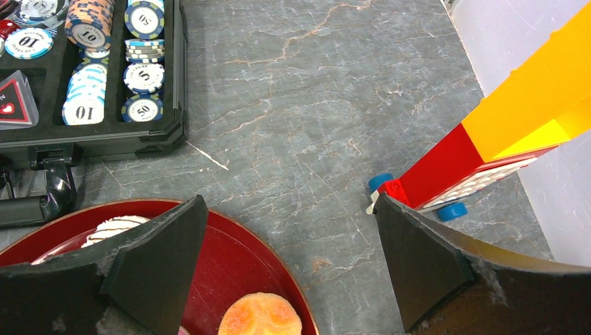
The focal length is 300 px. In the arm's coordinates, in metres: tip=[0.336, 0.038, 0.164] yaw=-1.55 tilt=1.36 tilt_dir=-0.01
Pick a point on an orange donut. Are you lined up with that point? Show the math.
Orange donut: at (261, 316)
Spot straight below the gripper: (275, 254)
Gap right in the picture ≈ -0.011 m
Gap up in the picture ≈ -0.050 m
Picture right, in the arm's axes = (cos(yaw), sin(yaw)) = (cos(-1.55), sin(-1.55)) = (0.021, -1.000)
Picture up, in the arm's axes = (-sin(yaw), cos(yaw)) = (1.000, 0.021)
Move = gap right × picture right + gap up × picture up = -0.011 × (0.021, -1.000) + (-0.050) × (1.000, 0.021) = (-0.050, 0.010) m
Goal = tip + move = (0.336, 0.038) + (-0.050, 0.010) = (0.286, 0.048) m
Distance to move = √((-0.050)² + 0.010²) = 0.051 m
Lined up (within 0.02 m)? 0.051 ≥ 0.02, so no
